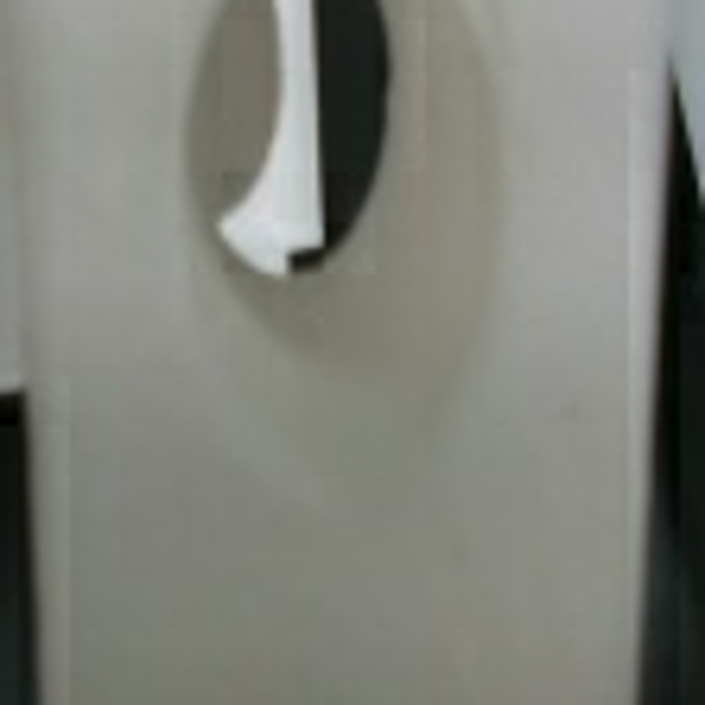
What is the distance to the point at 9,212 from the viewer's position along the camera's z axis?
0.292 feet

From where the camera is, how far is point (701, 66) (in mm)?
192

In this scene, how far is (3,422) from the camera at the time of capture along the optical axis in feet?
0.62

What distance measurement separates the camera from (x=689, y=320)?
21.0cm

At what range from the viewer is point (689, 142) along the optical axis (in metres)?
0.20
